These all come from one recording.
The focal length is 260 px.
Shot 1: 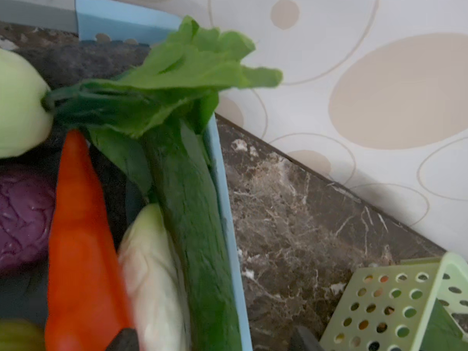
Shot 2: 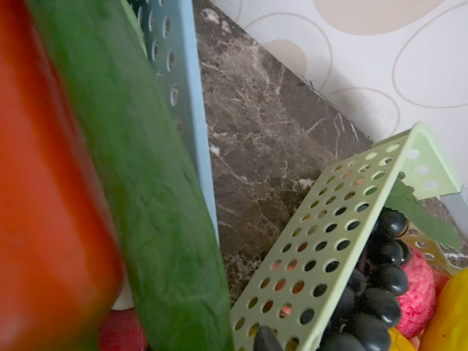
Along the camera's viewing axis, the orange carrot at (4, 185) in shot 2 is 6 centimeters out.
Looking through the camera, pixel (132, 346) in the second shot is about 10 centimeters away.
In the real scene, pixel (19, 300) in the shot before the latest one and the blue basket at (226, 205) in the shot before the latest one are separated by 13 centimeters, point to point.
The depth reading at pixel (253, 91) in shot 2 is 24 centimeters.
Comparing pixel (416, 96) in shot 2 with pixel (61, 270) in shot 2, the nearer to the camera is pixel (61, 270) in shot 2.
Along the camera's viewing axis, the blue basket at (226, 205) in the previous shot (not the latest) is 13 centimeters out.
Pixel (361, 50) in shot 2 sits 26 centimeters from the camera.
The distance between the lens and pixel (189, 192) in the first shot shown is 11 centimeters.
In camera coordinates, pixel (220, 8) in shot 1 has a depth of 19 centimeters.
